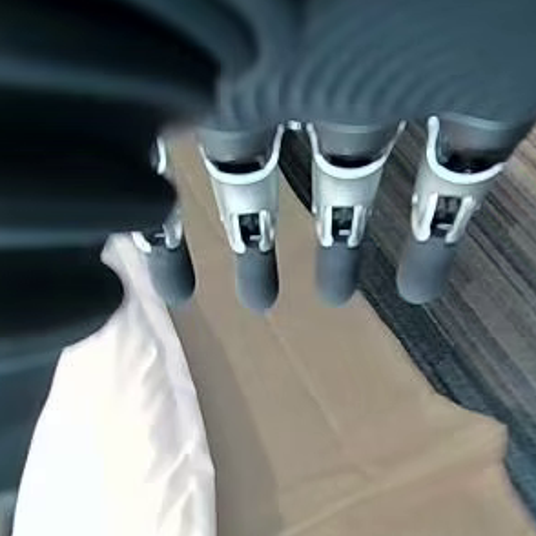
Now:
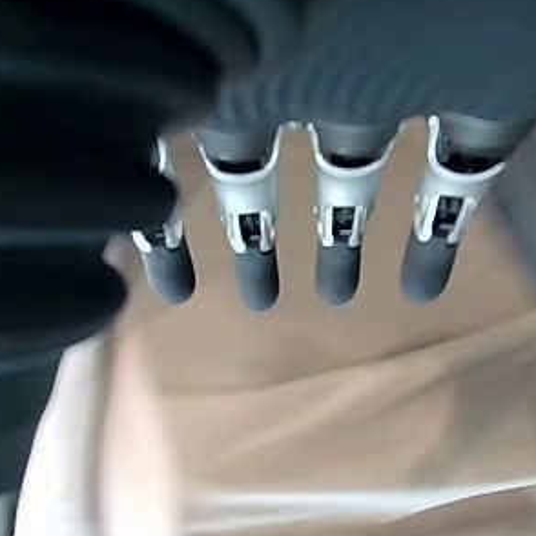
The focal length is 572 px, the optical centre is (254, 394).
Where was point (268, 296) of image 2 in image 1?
on the gripper
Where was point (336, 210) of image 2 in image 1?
on the gripper
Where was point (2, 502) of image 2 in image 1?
on the gripper
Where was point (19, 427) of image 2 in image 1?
on the gripper
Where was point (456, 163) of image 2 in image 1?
on the gripper
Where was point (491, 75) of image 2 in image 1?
on the gripper
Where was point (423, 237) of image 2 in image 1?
on the gripper
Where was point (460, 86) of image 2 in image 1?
on the gripper
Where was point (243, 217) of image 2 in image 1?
on the gripper
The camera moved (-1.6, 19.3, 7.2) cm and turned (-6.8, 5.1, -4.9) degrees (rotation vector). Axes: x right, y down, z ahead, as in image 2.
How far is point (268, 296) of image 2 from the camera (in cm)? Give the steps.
Match in image 1: it moves with the camera, so can't triangulate
Depth by eye ≈ 17.4 cm
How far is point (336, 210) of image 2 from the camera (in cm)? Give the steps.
Match in image 1: it moves with the camera, so can't triangulate
Depth by eye ≈ 14.6 cm
